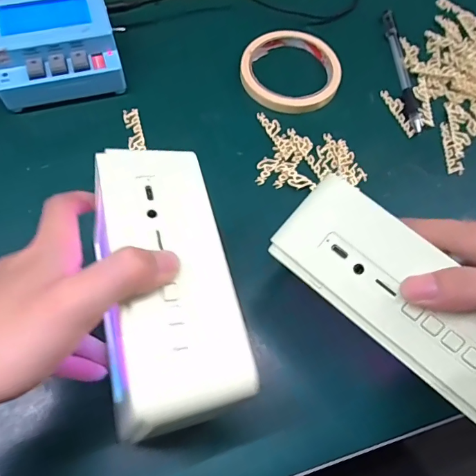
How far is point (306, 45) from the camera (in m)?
0.380
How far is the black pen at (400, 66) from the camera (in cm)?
40.1
